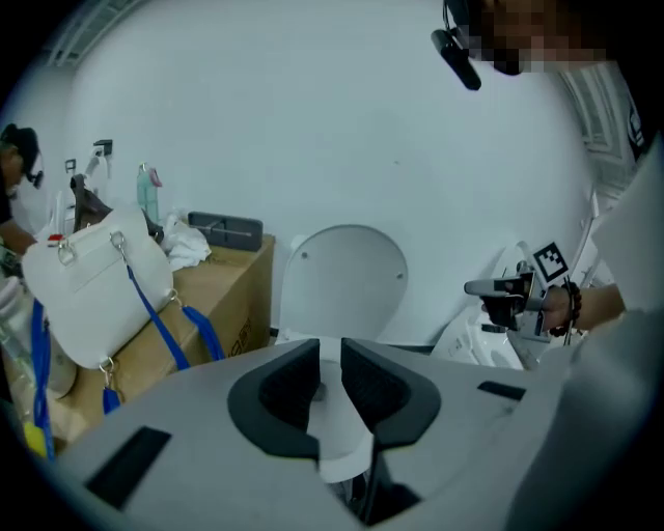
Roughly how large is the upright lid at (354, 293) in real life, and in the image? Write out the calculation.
True size: about 37.2 cm
Opposite edges: (282, 283), (402, 300)
Size in the image = sqrt((402 - 282)^2 + (300 - 283)^2) = 121 px
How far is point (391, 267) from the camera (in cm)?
43.2
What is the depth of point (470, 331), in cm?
64.9
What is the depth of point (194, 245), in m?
0.384
